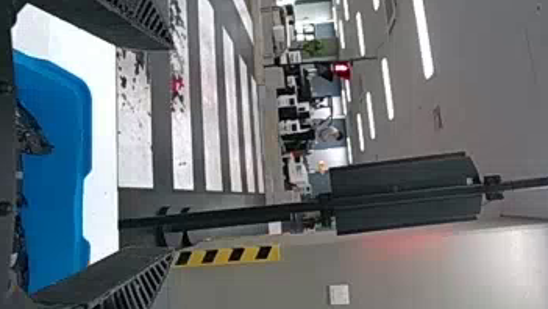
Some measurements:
What's the camera's distance to the point at x=127, y=145 (cm)? Just the number.
206
Could you estimate how far the point at x=478, y=242 is from the camera (cm)? Just the number.
213
Is the distance from the camera to the point at x=400, y=219 greater than the distance to the point at x=306, y=102? Reply YES or NO.
NO
How far off is the point at x=288, y=255 from whoever took this picture (cm)? Just the number.
230
Which is closer: the point at x=338, y=86, the point at x=191, y=228?
point at x=191, y=228
